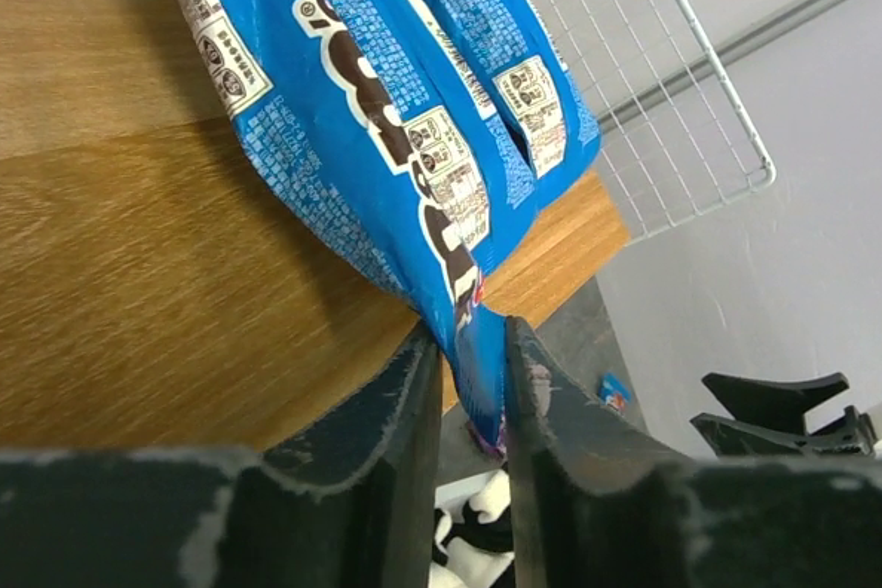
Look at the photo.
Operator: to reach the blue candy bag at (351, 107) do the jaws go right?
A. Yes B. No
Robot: B
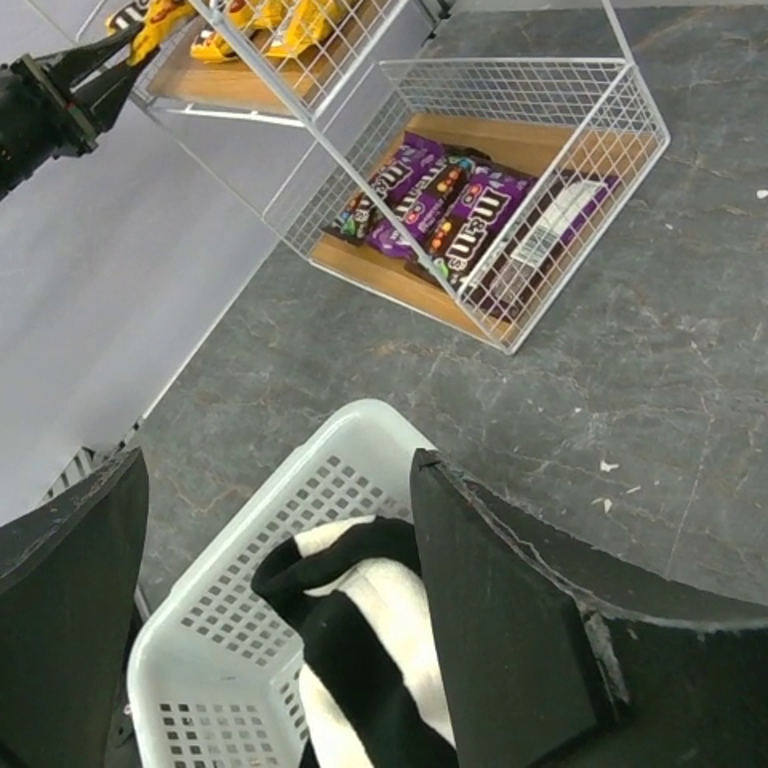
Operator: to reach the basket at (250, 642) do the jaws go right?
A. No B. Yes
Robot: A
